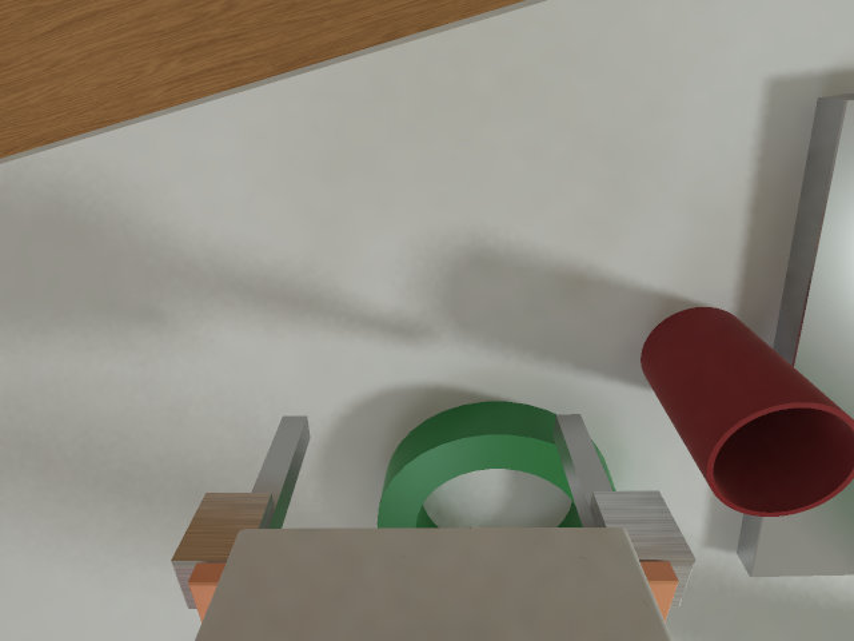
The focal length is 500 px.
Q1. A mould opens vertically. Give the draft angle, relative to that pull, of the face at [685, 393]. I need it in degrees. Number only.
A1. 0

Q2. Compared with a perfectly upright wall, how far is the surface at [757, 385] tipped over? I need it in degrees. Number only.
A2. 0

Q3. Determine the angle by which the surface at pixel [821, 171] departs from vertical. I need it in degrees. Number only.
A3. 0

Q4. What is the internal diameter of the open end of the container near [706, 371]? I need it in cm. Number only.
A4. 4.0

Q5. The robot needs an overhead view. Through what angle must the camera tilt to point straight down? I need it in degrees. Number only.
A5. 26

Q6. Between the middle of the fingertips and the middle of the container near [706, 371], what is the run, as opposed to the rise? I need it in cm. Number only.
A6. 10.8

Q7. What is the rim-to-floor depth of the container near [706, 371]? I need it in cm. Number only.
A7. 6.4

